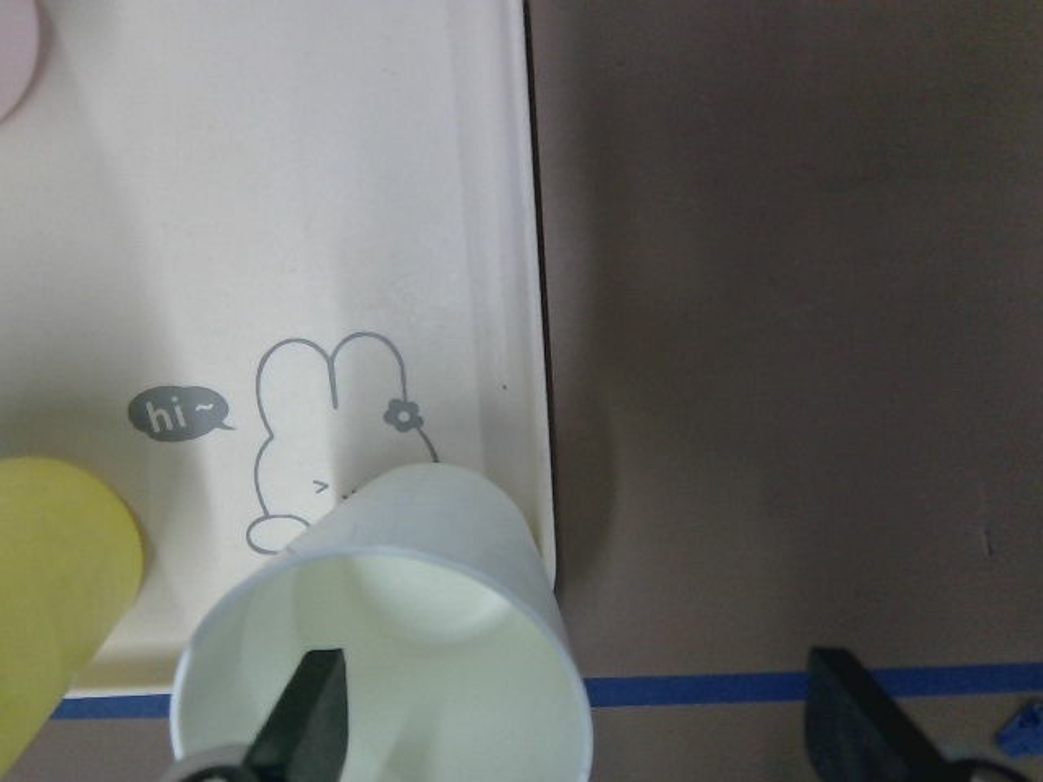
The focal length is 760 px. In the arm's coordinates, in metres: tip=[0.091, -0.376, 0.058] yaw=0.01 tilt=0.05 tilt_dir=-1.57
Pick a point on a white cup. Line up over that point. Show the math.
White cup: at (421, 579)
Where the gripper would land: (584, 665)
Offset right in the picture ≈ -0.044 m
Offset up in the picture ≈ -0.007 m (measured in the arm's xy plane; from this camera angle, the point appears above the landing spot)
Picture right, in the arm's axes = (cos(yaw), sin(yaw)) = (cos(0.01), sin(0.01)) = (1.000, 0.010)
Picture up, in the arm's axes = (-sin(yaw), cos(yaw)) = (-0.010, 1.000)
Move = offset right * picture right + offset up * picture up = -0.044 * (1.000, 0.010) + (-0.007) * (-0.010, 1.000) = (-0.044, -0.007) m
New position = tip + move = (0.091, -0.376) + (-0.044, -0.007) = (0.047, -0.383) m
Length of the move = sqrt((-0.044)^2 + (-0.007)^2) = 0.045 m
Lined up already (within 0.02 m)? 0.045 >= 0.02, so no
